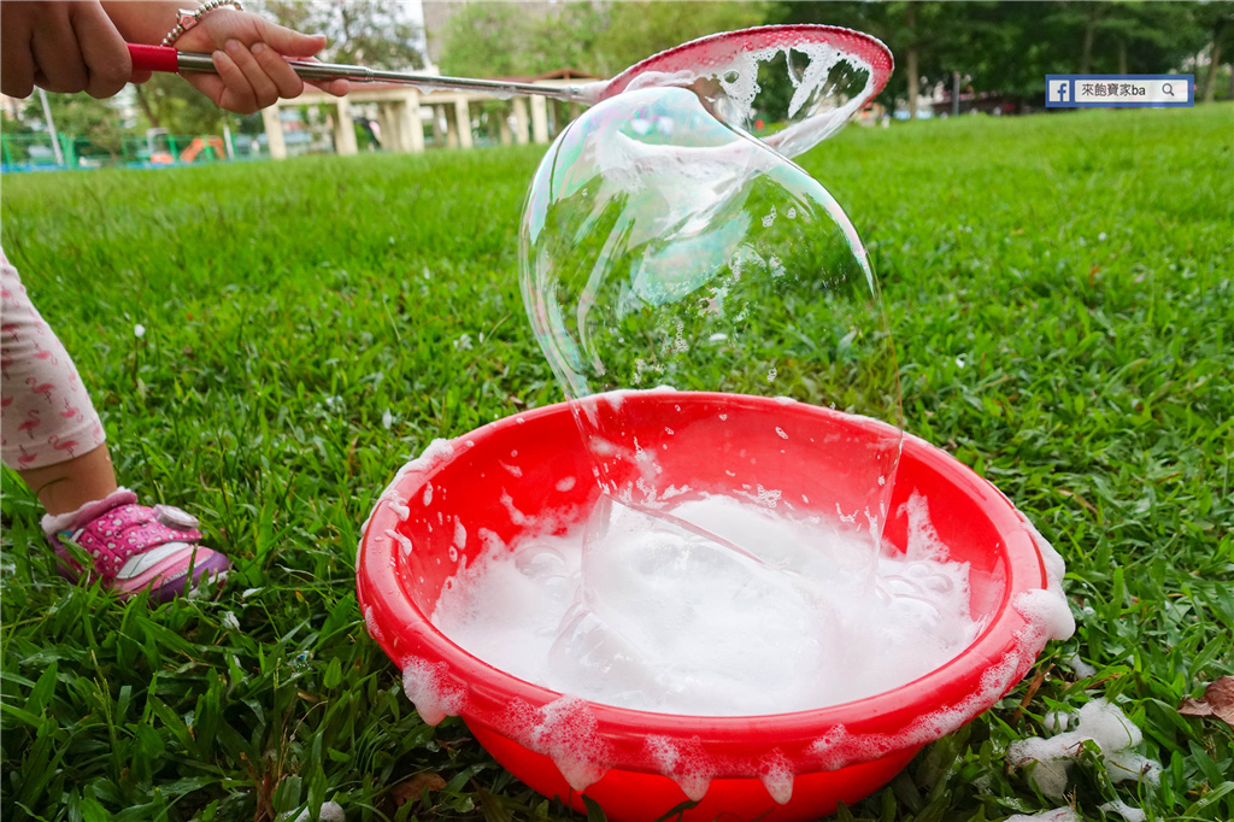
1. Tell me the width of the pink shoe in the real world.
About 0.064 m
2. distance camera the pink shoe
About 0.701 m
